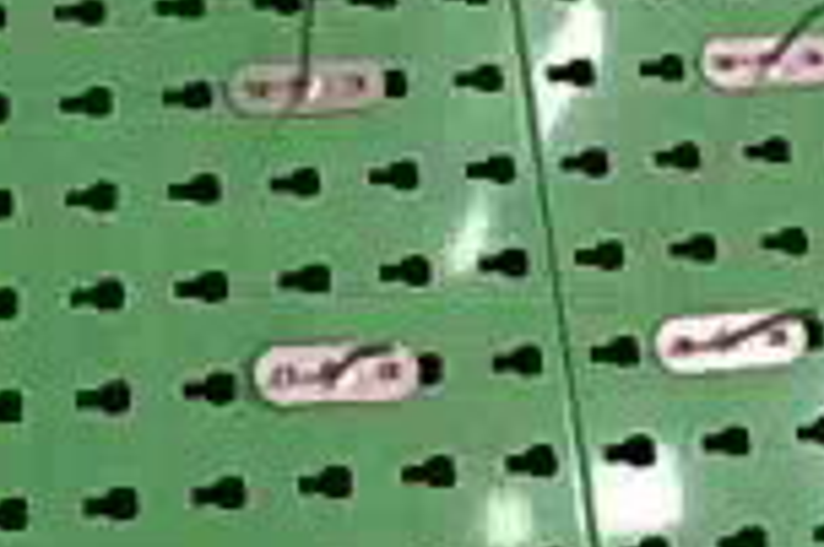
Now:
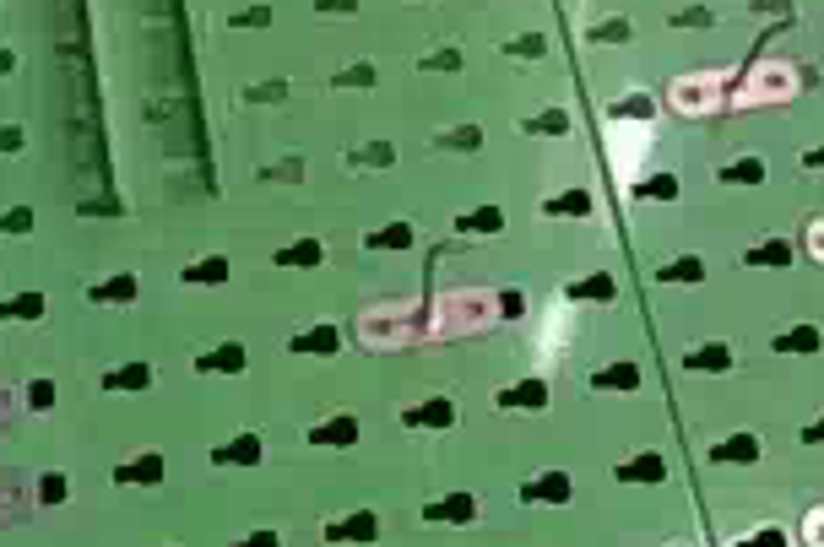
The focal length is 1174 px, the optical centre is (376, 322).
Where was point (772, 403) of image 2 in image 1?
[644, 214]
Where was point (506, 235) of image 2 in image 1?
[399, 14]
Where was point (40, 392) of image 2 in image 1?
out of view
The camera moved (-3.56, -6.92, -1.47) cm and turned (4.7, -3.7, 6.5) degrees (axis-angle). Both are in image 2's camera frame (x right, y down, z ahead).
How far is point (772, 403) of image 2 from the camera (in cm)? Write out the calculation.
Same point in image 1: (644, 214)
Lens distortion: small
Corrected for the turn = (644, 214) rotated by (-4.7, 3.7, -6.5) degrees = (715, 275)
Disparity in y = 275 − 403 = -128 px
Pixels from centre = 275 − 322 = -47 px
Depth = (focal length × move down − pixels from centre × move ahead) ÷ disparity = (1174 × (-6.92) − (-47) × (-1.47)) ÷ (-128) = (-8124.08 − 69.09) ÷ (-128) = -8193.17 ÷ (-128) = 64.0 cm
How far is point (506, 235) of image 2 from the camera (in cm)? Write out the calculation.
Same point in image 1: (399, 14)
Lens distortion: small
Corrected for the turn = (399, 14) rotated by (-4.7, 3.7, -6.5) degrees = (445, 109)
Disparity in y = 109 − 235 = -126 px
Pixels from centre = 109 − 322 = -213 px
Depth = (focal length × move down − pixels from centre × move ahead) ÷ disparity = (1174 × (-6.92) − (-213) × (-1.47)) ÷ (-126) = (-8124.08 − 313.11) ÷ (-126) = -8437.19 ÷ (-126) = 67.0 cm
